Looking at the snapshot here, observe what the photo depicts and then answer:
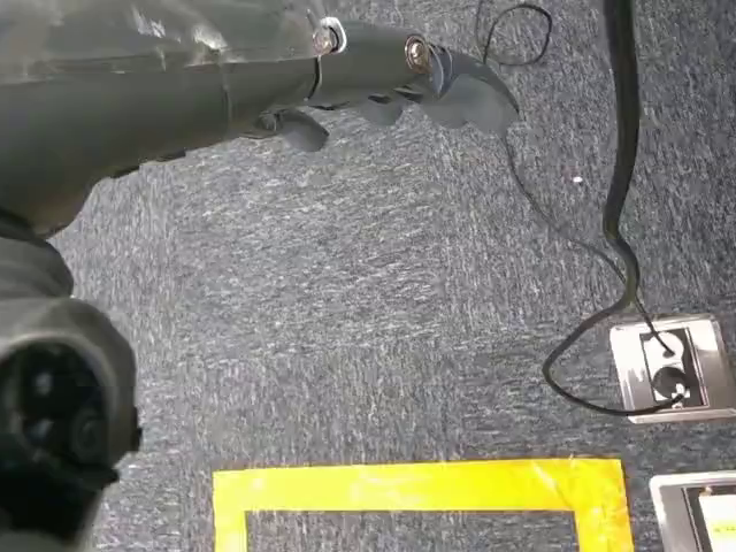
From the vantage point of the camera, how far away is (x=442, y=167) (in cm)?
53.4

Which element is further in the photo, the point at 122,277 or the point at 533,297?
the point at 122,277

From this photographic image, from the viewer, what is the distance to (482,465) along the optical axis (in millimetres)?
456

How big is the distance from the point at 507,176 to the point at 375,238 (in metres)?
0.155

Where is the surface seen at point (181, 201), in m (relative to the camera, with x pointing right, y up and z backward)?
(-0.248, 0.099, -0.677)

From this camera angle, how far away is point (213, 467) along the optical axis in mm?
576

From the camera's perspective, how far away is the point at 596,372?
0.431m

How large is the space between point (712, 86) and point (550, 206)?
18.0 centimetres

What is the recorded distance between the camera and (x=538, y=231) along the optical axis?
1.558 ft

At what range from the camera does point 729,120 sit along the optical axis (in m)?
0.425

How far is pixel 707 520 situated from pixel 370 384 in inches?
12.44

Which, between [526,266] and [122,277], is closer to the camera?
[526,266]

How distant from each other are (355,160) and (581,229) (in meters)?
0.265

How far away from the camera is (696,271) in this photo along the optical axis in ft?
1.354

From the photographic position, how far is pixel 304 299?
0.574 metres

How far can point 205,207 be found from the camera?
659 mm

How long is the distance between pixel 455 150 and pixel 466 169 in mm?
27

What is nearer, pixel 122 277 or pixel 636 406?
pixel 636 406

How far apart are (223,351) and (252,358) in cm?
4.3

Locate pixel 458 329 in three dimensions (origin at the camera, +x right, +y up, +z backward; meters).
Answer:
(0.091, -0.054, -0.490)

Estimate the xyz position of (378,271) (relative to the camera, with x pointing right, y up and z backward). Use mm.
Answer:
(13, 4, -541)
